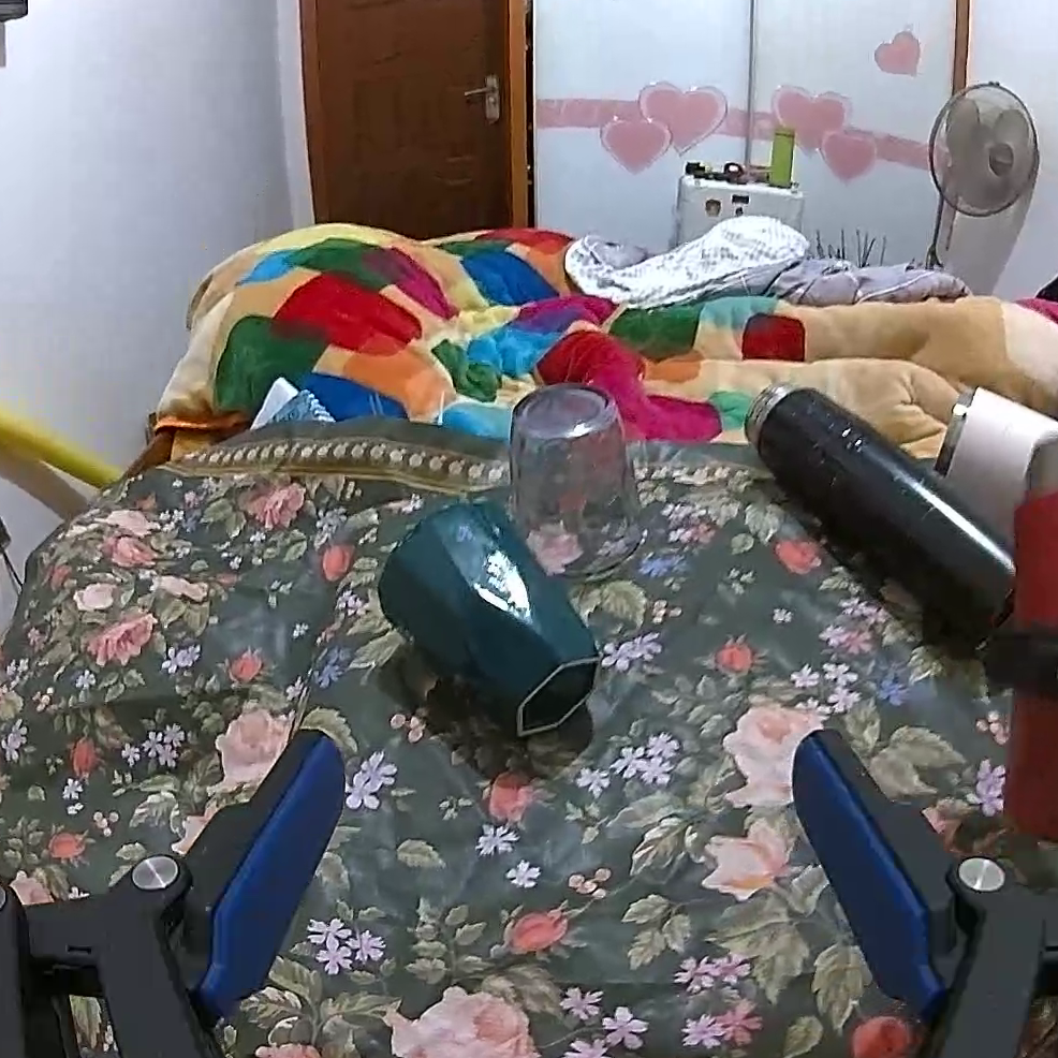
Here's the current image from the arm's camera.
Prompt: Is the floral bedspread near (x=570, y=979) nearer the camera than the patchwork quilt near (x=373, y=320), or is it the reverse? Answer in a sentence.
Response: For the floral bedspread versus the patchwork quilt near (x=373, y=320), closer to the camera is the floral bedspread.

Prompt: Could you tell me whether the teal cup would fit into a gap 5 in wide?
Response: Yes

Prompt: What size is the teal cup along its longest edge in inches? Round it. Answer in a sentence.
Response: Along its longest axis, the teal cup measures 4 in.

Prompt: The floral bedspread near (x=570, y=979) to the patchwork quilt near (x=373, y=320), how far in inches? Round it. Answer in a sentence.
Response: The distance of the floral bedspread near (x=570, y=979) from the patchwork quilt near (x=373, y=320) is about 27 in.

